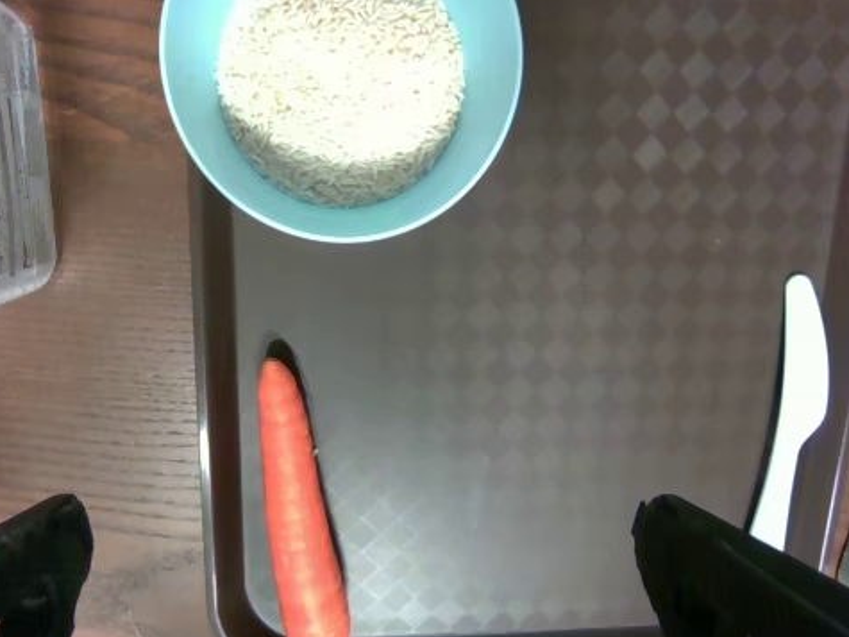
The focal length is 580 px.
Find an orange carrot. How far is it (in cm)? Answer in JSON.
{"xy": [310, 578], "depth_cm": 25.0}
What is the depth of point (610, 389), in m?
0.270
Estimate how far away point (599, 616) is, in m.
0.293
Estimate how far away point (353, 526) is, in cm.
27.4
